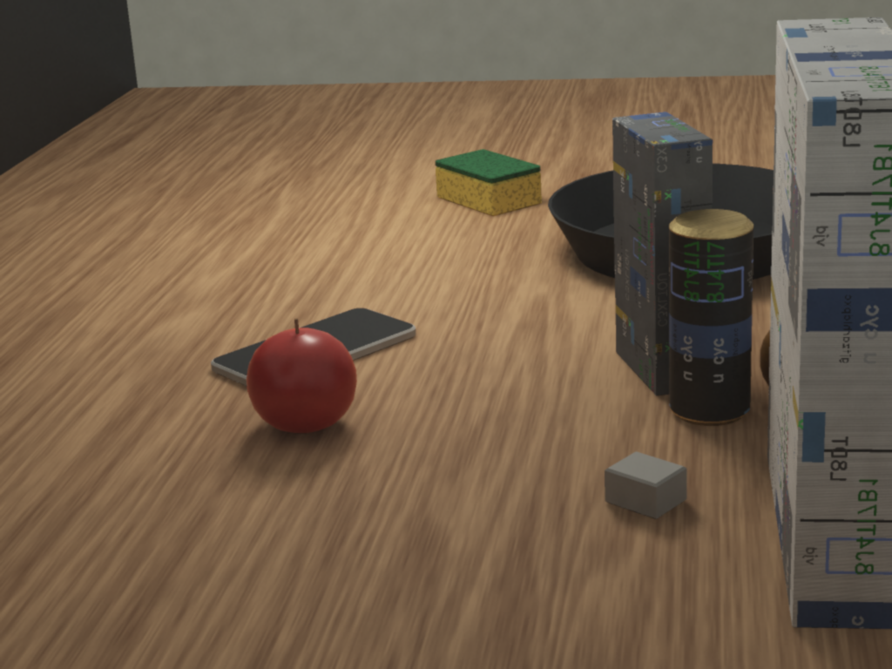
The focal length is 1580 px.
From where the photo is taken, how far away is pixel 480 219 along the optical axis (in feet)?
4.876

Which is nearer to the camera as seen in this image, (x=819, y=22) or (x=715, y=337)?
(x=819, y=22)

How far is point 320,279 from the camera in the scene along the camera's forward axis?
1350 millimetres

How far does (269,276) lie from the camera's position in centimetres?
136.4

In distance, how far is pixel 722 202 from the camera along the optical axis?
144.7cm

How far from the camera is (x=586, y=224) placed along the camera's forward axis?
1416 mm

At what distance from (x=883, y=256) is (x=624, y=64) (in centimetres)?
292.1

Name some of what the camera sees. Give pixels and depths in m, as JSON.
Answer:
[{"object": "sponge", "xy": [489, 182], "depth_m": 1.482}, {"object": "can", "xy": [710, 315], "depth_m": 0.998}]

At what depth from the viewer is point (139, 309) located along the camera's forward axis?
1.302 m

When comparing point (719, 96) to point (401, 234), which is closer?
point (401, 234)

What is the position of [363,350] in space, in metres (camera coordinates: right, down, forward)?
(-0.061, 0.012, 1.174)

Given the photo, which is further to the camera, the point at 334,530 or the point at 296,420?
the point at 296,420

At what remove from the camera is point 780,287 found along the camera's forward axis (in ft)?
2.855

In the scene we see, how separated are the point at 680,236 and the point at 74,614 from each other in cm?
43.1

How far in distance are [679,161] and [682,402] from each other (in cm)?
15.6

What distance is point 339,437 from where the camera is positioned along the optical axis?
104.4 cm

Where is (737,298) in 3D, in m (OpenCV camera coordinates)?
(0.184, -0.023, 0.998)

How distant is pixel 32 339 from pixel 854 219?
2.434 ft
